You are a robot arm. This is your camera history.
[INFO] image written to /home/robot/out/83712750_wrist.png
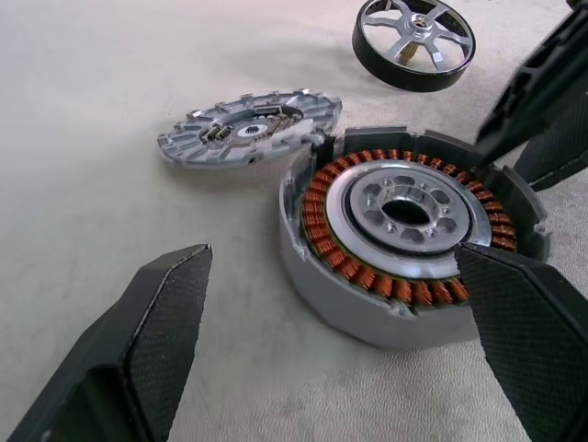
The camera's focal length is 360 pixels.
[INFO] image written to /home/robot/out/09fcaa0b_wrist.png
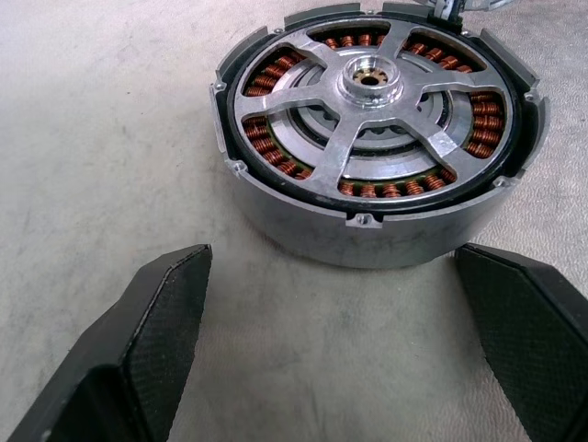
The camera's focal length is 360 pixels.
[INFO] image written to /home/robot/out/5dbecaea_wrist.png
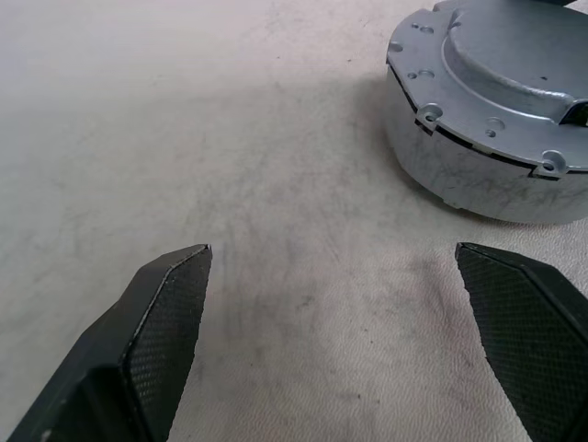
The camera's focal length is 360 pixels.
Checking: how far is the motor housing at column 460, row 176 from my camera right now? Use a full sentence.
The z-distance from the camera to the motor housing at column 460, row 176 is 96mm.
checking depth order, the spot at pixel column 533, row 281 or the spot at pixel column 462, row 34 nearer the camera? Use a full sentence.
In the depth comparison of the spot at pixel column 533, row 281 and the spot at pixel column 462, row 34, the closer one is the spot at pixel column 533, row 281.
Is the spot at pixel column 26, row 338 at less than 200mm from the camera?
Yes
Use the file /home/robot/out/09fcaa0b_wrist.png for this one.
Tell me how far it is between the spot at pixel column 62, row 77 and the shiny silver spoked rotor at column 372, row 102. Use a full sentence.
Going straight from the spot at pixel column 62, row 77 to the shiny silver spoked rotor at column 372, row 102 covers 133mm.
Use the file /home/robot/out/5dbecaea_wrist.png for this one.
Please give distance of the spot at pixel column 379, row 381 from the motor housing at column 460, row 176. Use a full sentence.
The vector from the spot at pixel column 379, row 381 to the motor housing at column 460, row 176 has a length of 56mm.
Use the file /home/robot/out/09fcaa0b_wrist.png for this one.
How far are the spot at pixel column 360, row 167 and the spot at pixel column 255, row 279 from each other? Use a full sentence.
In the real scene, the spot at pixel column 360, row 167 and the spot at pixel column 255, row 279 are separated by 37mm, point to point.
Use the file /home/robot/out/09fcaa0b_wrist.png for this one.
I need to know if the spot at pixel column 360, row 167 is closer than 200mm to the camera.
Yes
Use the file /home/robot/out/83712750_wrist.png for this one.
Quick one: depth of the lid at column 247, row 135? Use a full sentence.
The z-distance from the camera to the lid at column 247, row 135 is 148mm.
